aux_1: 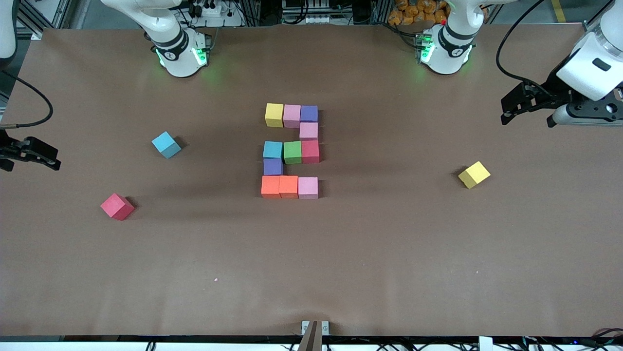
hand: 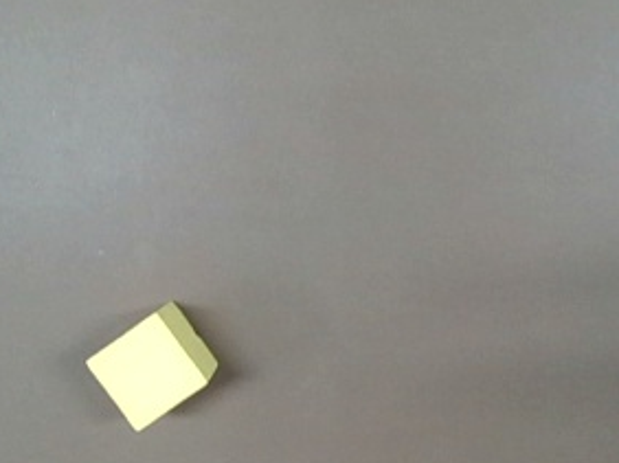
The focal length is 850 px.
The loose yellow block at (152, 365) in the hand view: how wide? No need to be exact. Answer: 73 millimeters.
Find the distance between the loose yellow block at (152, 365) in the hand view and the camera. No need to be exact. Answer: 567 millimeters.
